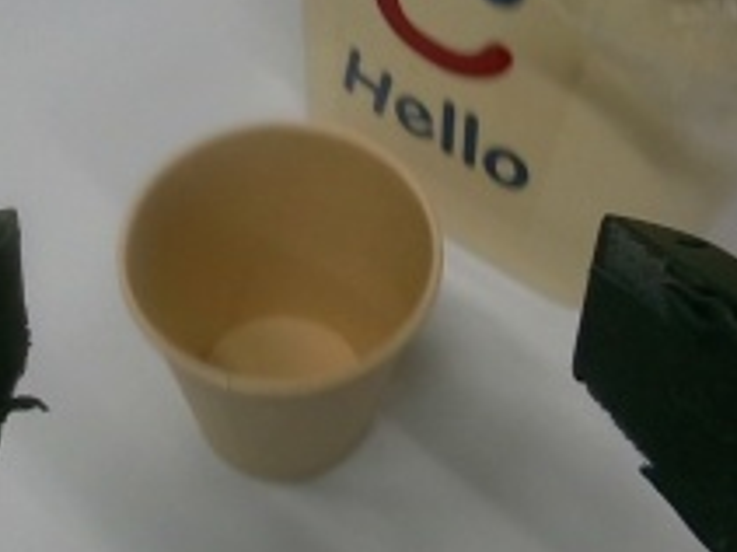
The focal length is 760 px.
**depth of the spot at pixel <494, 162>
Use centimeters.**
23.2

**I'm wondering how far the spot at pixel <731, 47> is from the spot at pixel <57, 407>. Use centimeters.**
19.8

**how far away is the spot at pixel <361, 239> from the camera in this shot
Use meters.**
0.210

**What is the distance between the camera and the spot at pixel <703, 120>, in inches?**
7.1

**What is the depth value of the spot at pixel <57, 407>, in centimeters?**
22.5

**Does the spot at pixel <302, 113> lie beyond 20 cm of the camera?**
Yes.

